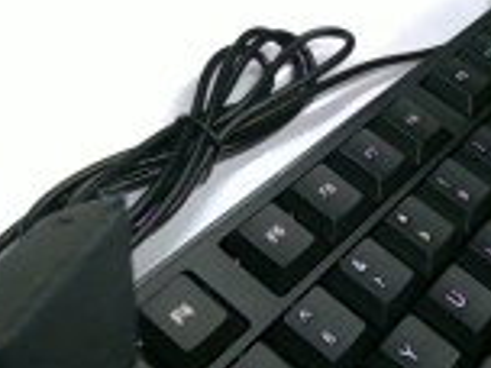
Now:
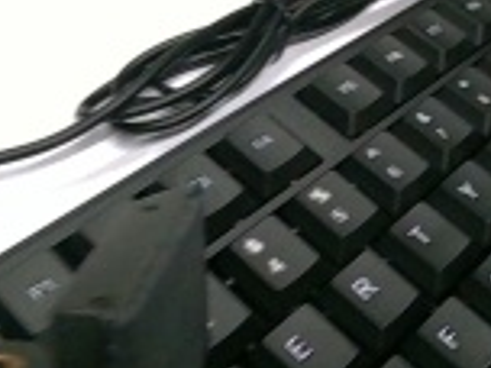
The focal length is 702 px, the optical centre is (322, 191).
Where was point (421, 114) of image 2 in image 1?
[356, 261]
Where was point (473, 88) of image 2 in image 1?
[412, 223]
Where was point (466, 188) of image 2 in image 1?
[407, 350]
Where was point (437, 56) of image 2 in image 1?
[374, 185]
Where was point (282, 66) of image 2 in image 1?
[210, 191]
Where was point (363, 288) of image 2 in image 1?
out of view
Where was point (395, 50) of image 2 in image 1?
[329, 181]
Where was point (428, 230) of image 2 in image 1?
out of view
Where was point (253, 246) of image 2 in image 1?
out of view
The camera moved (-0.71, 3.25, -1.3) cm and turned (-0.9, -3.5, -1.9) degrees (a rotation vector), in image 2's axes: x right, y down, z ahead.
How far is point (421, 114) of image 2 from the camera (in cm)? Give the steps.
Match in image 1: (356, 261)
Lens distortion: small
Corrected for the turn = (356, 261) rotated by (0.9, 3.5, 1.9) degrees = (397, 252)
Parallax in y = 252 - 114 = 138 px
Pixels from centre = 252 - 191 = 61 px
Depth = (focal length · move down - pixels from centre · move ahead) / parallax = (702 · 3.25 - 61 · (-1.3)) / 138 = (2281.5 - (-79.3)) / 138 = 2360.8 / 138 = 17.1 cm
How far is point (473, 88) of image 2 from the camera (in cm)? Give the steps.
Match in image 1: (412, 223)
Lens distortion: small
Corrected for the turn = (412, 223) rotated by (0.9, 3.5, 1.9) degrees = (455, 216)
Parallax in y = 216 - 88 = 128 px
Pixels from centre = 216 - 191 = 25 px
Depth = (focal length · move down - pixels from centre · move ahead) / parallax = (702 · 3.25 - 25 · (-1.3)) / 128 = (2281.5 - (-32.5)) / 128 = 2314 / 128 = 18.1 cm
